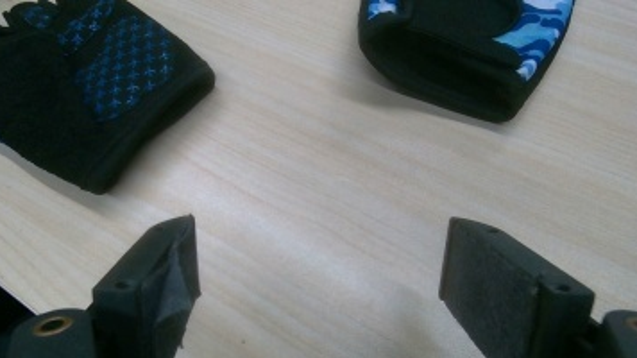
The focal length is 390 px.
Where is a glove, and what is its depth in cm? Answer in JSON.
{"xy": [464, 51], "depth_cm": 14.3}
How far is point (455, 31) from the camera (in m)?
0.147
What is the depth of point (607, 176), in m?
0.141
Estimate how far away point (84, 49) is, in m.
0.165
